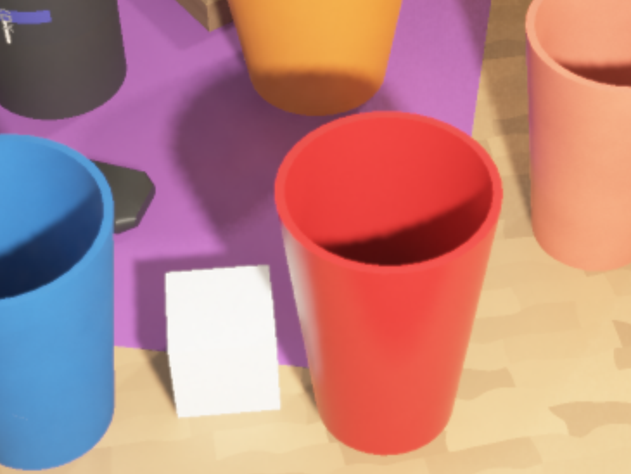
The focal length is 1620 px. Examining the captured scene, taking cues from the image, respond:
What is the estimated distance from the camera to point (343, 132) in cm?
52.2

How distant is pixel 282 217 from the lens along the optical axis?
0.493 meters

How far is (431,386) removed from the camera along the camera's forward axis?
53.3cm

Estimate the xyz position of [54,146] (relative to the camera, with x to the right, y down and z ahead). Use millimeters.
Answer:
(-84, -29, 528)

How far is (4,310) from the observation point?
1.584 ft

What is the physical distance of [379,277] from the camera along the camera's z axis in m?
0.478

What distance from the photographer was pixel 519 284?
615 millimetres

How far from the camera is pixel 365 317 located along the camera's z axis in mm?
496

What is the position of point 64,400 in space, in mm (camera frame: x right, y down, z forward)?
(-83, 54, 532)

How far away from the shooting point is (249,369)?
558 millimetres

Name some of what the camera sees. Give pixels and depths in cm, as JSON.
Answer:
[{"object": "block", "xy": [222, 341], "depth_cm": 55.1}, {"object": "cup", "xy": [388, 315], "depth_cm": 49.3}]
